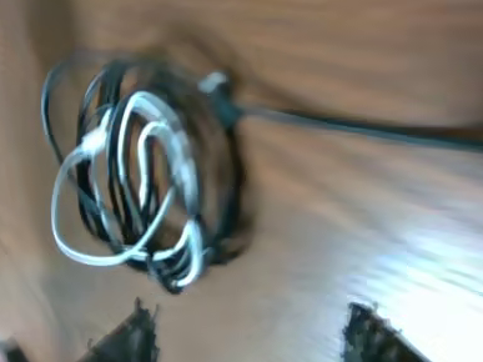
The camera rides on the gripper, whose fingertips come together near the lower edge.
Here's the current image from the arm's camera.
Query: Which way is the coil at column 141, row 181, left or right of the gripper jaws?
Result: Left.
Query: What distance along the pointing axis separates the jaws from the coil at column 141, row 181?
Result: 17.7 cm.
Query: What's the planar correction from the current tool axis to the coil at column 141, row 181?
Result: Left 6.9 cm; down 3.1 cm.
